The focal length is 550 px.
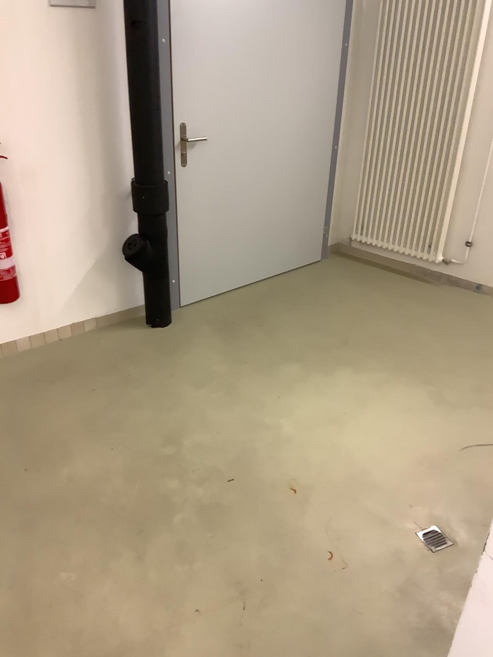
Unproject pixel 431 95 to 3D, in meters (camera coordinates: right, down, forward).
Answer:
(1.18, -1.44, 3.48)

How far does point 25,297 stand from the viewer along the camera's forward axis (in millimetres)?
2830

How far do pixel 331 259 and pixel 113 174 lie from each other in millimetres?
2008

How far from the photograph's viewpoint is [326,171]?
4.08 m

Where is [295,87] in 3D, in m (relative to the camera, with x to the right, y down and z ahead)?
(0.31, -1.47, 3.45)

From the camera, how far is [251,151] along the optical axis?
134 inches

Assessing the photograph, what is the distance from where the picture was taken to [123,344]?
3.02 meters

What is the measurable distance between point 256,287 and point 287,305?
33 cm

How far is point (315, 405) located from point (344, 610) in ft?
3.44

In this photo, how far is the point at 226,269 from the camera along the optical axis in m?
3.63

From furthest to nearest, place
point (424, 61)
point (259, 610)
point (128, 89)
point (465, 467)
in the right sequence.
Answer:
point (424, 61) → point (128, 89) → point (465, 467) → point (259, 610)

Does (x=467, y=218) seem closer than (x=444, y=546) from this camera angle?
No

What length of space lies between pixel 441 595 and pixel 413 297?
89.6 inches

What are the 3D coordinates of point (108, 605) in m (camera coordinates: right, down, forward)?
(-0.41, 0.85, 1.63)

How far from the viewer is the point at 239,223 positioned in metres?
3.56

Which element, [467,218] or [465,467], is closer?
[465,467]

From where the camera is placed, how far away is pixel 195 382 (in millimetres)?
2717

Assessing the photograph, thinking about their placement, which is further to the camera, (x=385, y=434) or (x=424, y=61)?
(x=424, y=61)

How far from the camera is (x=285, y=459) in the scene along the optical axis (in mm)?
2240

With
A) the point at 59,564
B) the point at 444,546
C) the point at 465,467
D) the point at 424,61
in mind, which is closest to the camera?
the point at 59,564

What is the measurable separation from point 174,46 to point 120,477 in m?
2.11

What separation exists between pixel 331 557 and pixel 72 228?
2035 mm

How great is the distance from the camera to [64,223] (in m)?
2.83
